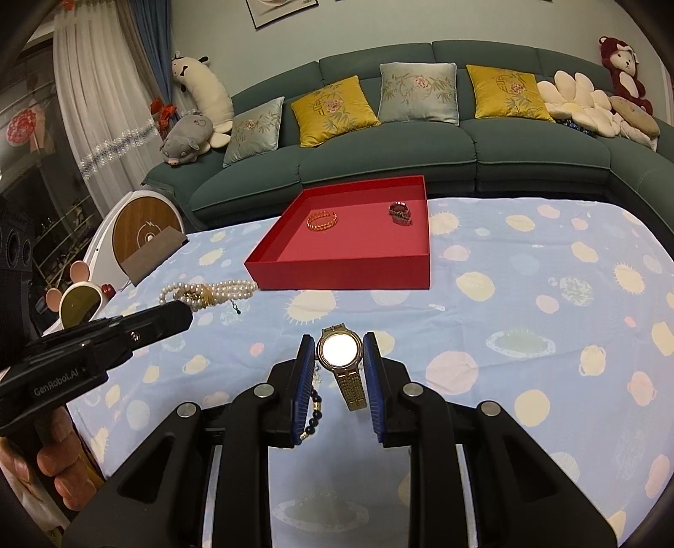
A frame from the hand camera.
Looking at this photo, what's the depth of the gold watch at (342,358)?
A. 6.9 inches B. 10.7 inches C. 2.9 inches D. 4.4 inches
D

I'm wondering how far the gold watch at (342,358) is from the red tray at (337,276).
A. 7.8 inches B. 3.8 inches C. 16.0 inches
A

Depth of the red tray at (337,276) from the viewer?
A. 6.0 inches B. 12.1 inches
B

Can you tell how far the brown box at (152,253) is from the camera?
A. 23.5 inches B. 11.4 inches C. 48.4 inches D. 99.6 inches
A

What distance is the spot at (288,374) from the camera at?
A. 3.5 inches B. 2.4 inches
A

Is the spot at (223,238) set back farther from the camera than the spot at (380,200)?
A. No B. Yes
B

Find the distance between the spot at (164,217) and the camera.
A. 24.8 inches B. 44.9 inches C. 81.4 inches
B

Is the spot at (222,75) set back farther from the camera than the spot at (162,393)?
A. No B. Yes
B

